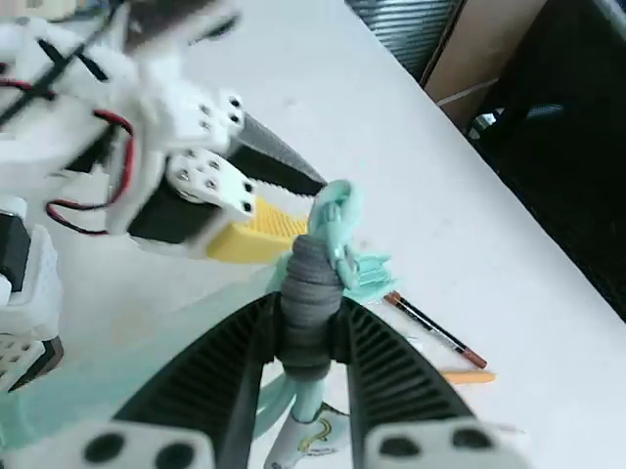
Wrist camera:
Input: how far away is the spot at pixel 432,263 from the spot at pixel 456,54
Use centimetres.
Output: roughly 99 cm
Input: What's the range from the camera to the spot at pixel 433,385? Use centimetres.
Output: Depth: 9 cm.
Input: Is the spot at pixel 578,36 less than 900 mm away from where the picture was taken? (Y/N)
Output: Y
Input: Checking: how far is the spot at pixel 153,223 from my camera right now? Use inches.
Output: Around 6 in.
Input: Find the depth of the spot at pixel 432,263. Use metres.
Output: 0.46 m from the camera.
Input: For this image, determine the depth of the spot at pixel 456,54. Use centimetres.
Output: Somewhere near 125 cm.
